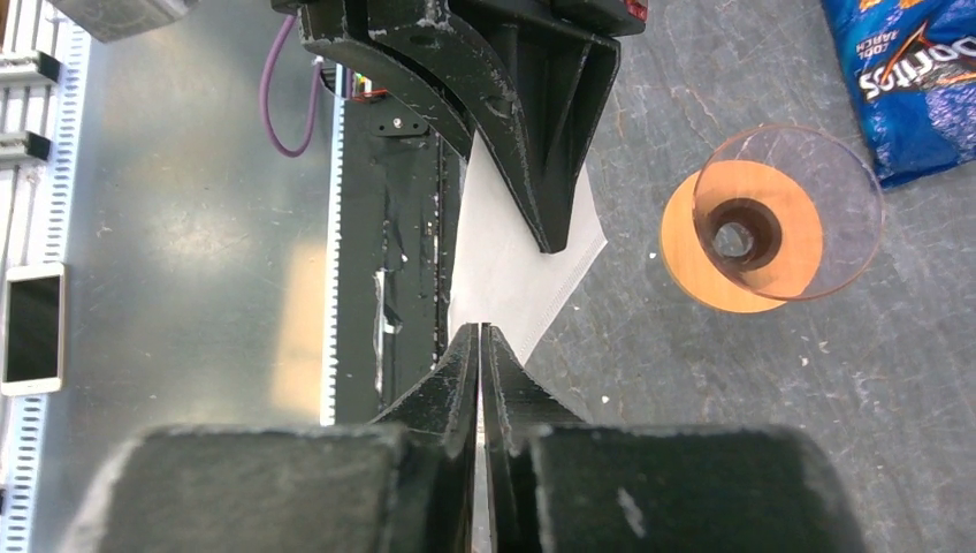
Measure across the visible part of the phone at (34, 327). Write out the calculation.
Physical size ≈ 15.3 cm
Edge pixels: (31, 393), (37, 265)
Size in the image = √((37 − 31)² + (393 − 265)²) = 128 px
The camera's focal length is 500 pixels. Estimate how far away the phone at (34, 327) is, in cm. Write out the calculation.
Distance from the camera = focal length × physical size ÷ size in the image = 500 × 15.3 ÷ 128 = 59.8 cm
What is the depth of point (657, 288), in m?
0.525
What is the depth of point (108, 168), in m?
0.618
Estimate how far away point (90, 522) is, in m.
0.031
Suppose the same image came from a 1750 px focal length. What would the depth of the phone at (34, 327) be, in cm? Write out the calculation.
Distance from the camera = focal length × physical size ÷ size in the image = 1750 × 15.3 ÷ 128 = 209.2 cm
